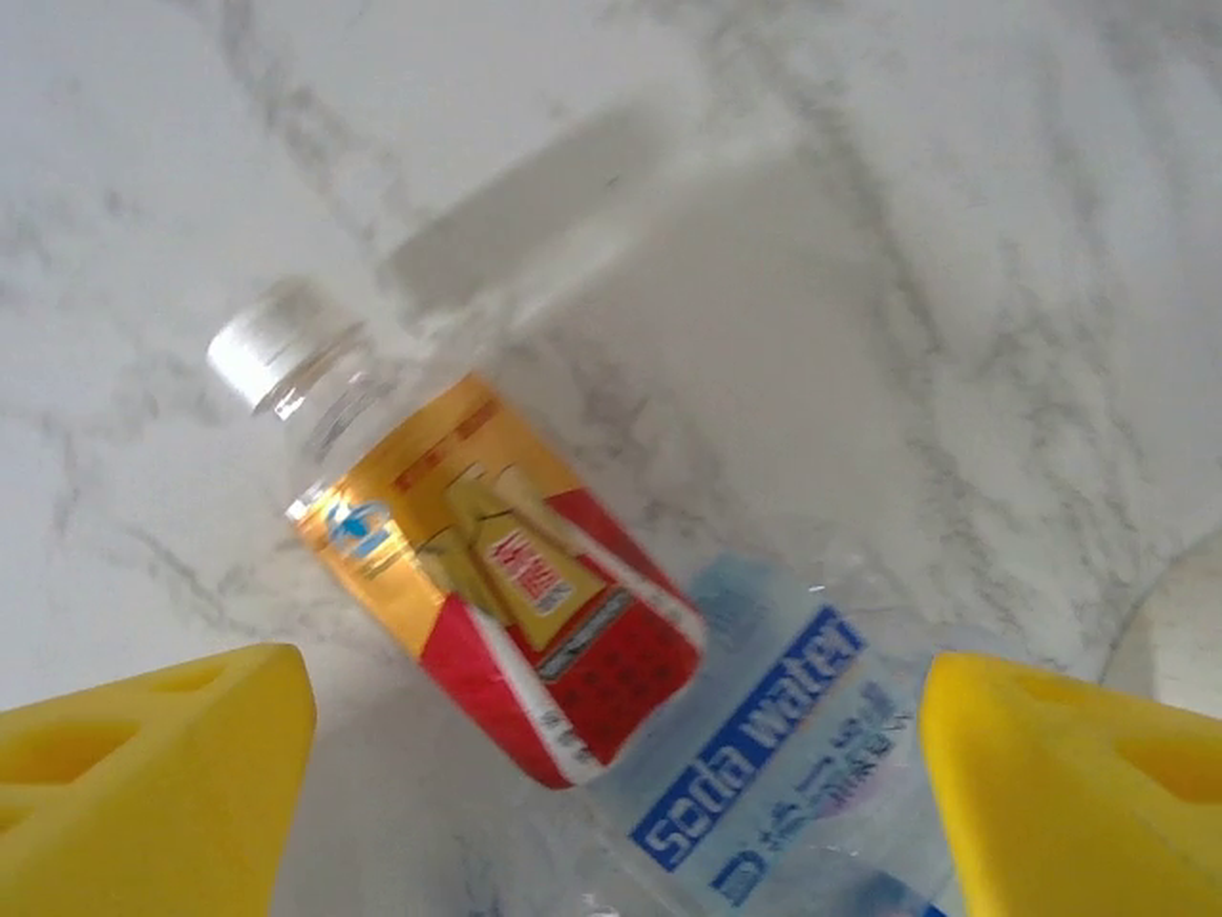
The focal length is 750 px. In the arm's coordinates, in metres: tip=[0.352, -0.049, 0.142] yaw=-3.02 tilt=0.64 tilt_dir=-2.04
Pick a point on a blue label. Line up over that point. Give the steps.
Blue label: pixel (821, 654)
Spot straight below the gripper: (493, 593)
Error right in the picture ≈ 0.084 m
Error up in the picture ≈ -0.020 m
Picture right, in the arm's axes = (cos(yaw), sin(yaw)) = (cos(-3.02), sin(-3.02)) = (-0.993, -0.121)
Picture up, in the arm's axes = (-sin(yaw), cos(yaw)) = (0.121, -0.993)
Move = error right × picture right + error up × picture up = 0.084 × (-0.993, -0.121) + (-0.020) × (0.121, -0.993) = (-0.086, 0.010) m
Target = tip + move = (0.352, -0.049) + (-0.086, 0.010) = (0.266, -0.039) m
Length of the move = √((-0.086)² + 0.010²) = 0.087 m
Lined up before moving (within 0.02 m)? 0.087 ≥ 0.02, so no
